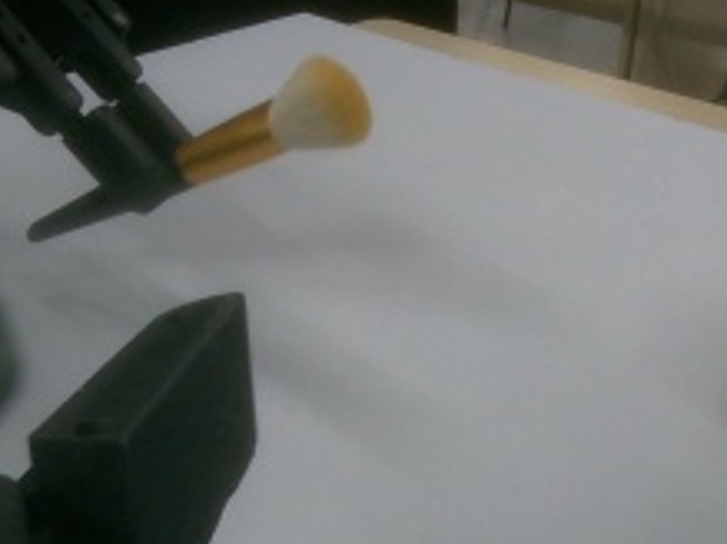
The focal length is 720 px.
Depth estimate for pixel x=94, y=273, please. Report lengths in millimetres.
Close to 352 mm.
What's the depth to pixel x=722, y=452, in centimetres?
Close to 23 cm.
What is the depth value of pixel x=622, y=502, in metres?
0.22 m or so.
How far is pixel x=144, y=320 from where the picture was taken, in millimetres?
Maybe 319 mm.
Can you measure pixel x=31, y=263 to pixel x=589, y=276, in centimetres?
roughly 26 cm
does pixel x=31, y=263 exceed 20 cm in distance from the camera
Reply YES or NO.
YES
